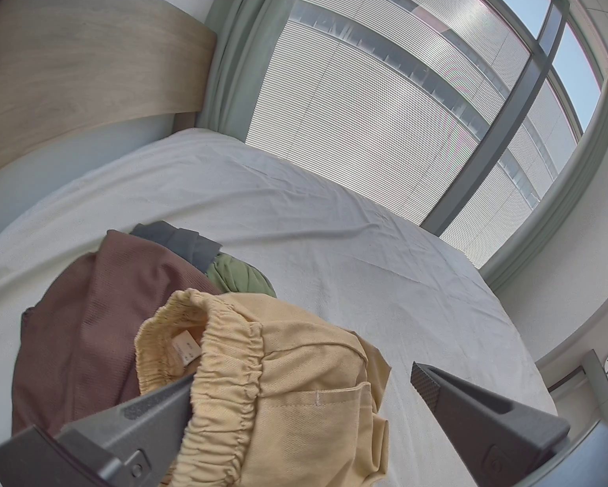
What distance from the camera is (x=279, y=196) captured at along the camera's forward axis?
61.6 centimetres

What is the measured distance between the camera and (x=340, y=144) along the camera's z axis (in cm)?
107.6

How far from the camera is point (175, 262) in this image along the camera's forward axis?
0.685 feet

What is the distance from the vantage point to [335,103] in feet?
3.13

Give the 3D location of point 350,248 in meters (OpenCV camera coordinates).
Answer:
(0.127, 0.012, 0.549)

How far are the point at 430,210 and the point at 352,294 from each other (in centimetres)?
126.6

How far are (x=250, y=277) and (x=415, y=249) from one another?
30.19 inches

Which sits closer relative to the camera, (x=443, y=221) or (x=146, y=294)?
(x=146, y=294)

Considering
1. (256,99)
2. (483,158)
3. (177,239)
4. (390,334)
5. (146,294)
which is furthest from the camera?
(483,158)

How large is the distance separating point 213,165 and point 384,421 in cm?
72.2

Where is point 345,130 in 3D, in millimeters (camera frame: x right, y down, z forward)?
(219, -619, 1032)

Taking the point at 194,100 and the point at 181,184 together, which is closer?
the point at 181,184

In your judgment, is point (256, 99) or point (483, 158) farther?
point (483, 158)

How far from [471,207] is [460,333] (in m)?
1.14

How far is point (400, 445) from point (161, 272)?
0.39 m

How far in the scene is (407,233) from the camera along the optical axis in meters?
0.93

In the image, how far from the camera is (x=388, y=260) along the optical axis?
594 mm

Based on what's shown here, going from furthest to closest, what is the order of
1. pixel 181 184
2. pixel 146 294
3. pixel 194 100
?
pixel 194 100 → pixel 181 184 → pixel 146 294

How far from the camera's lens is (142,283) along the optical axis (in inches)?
6.95

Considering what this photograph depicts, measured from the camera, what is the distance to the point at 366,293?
0.42 meters

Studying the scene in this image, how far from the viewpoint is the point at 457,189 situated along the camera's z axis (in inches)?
45.76

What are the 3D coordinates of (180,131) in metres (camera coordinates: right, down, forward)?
(-0.559, -0.521, 0.792)

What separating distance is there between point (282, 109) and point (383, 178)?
2.296ft
